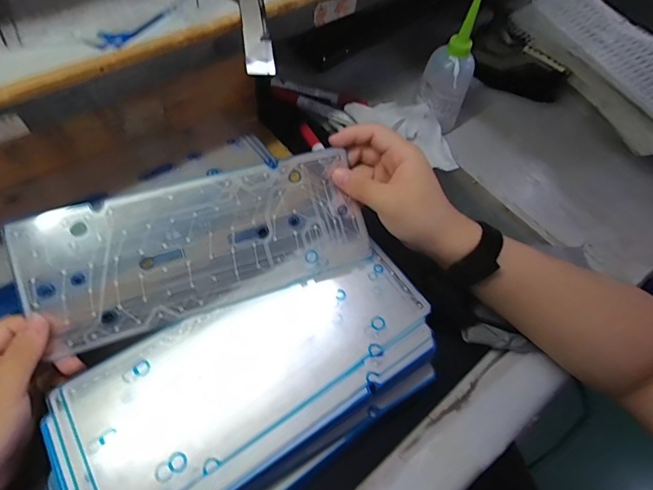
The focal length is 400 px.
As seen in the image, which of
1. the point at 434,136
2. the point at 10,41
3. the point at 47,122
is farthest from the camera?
the point at 434,136

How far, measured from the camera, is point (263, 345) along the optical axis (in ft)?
1.067

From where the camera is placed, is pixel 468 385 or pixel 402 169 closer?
pixel 402 169

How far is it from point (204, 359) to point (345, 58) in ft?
1.647

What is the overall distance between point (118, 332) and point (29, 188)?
19.6 cm

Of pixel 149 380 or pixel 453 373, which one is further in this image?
pixel 453 373

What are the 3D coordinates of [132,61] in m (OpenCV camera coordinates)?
(-0.138, -0.131, 0.278)

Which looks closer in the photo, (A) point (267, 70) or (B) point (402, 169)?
(A) point (267, 70)

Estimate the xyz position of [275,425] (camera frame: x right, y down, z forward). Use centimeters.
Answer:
(-3.8, 13.3, 29.5)

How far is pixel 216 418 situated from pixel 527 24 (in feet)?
2.122

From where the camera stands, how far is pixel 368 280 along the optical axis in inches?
14.45

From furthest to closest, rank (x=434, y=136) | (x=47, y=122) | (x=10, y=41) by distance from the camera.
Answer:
(x=434, y=136) > (x=47, y=122) > (x=10, y=41)

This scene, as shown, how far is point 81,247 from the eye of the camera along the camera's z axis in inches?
12.17

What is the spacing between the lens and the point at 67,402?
28.4 centimetres

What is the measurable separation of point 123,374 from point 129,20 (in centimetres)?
26.2

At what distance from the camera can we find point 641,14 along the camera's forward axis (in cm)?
65.5

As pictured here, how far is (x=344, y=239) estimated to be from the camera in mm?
370

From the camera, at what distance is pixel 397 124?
50.9cm

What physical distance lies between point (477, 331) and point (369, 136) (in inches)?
8.58

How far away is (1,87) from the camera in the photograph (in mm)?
244

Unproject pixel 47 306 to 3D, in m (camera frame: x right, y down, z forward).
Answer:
(-0.213, 0.047, 0.298)

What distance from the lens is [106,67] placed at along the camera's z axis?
0.270 meters

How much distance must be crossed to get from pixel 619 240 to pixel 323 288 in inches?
15.37
